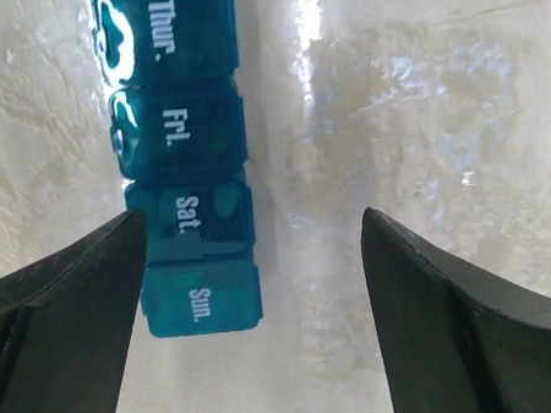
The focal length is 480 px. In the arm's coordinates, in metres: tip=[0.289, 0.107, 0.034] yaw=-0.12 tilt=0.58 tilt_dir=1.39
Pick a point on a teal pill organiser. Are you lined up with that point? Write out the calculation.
Teal pill organiser: at (167, 32)
Spot straight below the gripper: (252, 214)
Gap right in the picture ≈ -0.025 m
Gap up in the picture ≈ 0.056 m
Picture right, in the arm's axes = (cos(yaw), sin(yaw)) = (cos(-0.12), sin(-0.12)) = (0.993, -0.120)
Picture up, in the arm's axes = (-sin(yaw), cos(yaw)) = (0.120, 0.993)
Move = gap right · picture right + gap up · picture up = -0.025 · (0.993, -0.120) + 0.056 · (0.120, 0.993) = (-0.018, 0.059) m
Target = tip + move = (0.289, 0.107) + (-0.018, 0.059) = (0.271, 0.166) m
Length of the move = √((-0.018)² + 0.059²) = 0.062 m
Lined up (within 0.02 m)? 0.062 ≥ 0.02, so no
